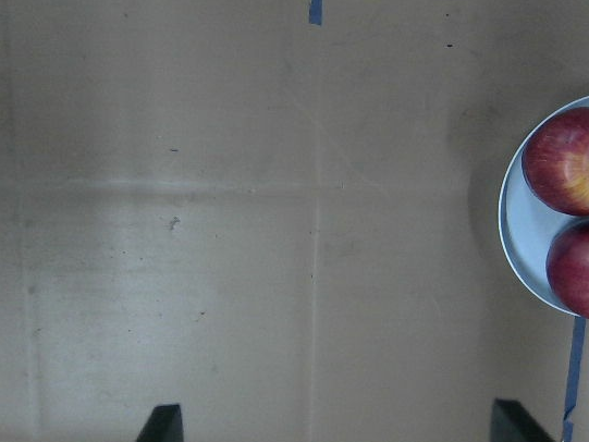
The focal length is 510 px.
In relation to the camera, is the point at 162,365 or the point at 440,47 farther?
the point at 162,365

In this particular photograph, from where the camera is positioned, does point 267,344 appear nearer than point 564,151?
No

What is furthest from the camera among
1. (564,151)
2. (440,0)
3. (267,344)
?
(267,344)

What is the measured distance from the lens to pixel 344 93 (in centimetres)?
41.3

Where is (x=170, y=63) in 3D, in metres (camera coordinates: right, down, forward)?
(-0.100, -0.127, 0.412)

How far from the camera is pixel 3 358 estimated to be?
1.463ft

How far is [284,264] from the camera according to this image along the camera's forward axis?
43.3cm

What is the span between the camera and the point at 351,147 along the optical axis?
419 millimetres

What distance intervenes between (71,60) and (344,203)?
25.1 cm

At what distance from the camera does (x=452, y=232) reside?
0.43m

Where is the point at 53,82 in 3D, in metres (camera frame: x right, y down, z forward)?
(-0.196, -0.113, 0.414)

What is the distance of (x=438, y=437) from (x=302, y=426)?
12.4 cm

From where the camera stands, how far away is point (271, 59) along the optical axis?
1.347 ft

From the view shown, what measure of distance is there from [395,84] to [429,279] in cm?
16.6

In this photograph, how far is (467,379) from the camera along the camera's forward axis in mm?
445

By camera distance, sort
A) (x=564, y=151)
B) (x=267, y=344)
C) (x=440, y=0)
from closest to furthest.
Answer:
(x=564, y=151) < (x=440, y=0) < (x=267, y=344)

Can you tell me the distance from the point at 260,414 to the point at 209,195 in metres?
0.20

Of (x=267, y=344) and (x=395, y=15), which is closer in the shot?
(x=395, y=15)

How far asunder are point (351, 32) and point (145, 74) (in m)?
0.17

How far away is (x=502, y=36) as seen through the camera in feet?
1.33

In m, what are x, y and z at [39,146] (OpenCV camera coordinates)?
(-0.212, -0.062, 0.421)

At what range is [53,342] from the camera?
443 mm

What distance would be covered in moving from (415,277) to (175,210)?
0.21 m
